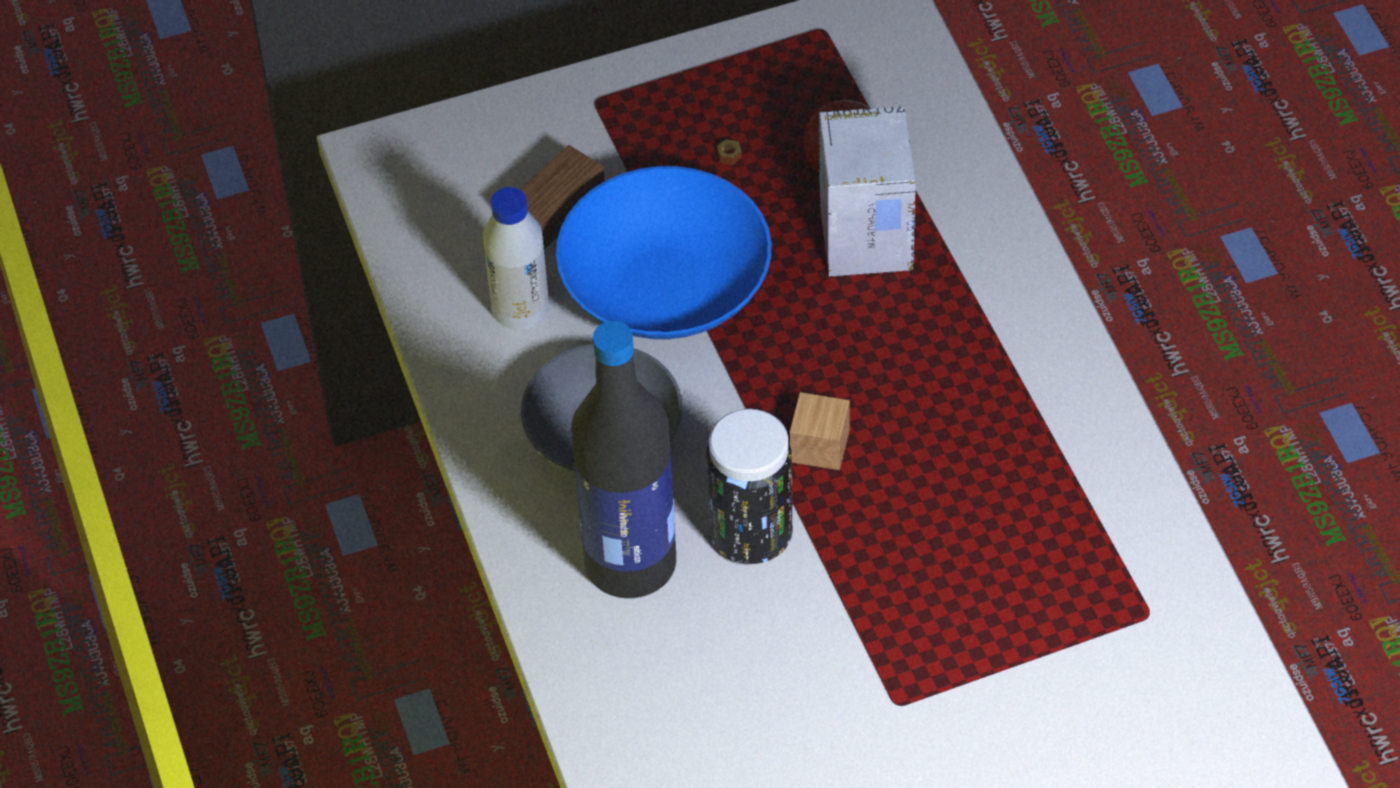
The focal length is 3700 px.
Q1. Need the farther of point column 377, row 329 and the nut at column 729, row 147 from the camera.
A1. point column 377, row 329

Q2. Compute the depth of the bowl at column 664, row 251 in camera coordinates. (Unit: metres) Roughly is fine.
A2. 3.2

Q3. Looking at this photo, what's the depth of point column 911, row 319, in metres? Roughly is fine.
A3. 3.2

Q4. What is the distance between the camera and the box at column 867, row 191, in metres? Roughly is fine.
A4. 3.1

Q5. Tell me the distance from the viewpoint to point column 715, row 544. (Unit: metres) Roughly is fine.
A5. 3.0

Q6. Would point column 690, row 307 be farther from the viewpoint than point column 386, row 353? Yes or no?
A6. no

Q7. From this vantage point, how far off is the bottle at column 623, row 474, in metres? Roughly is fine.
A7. 2.9

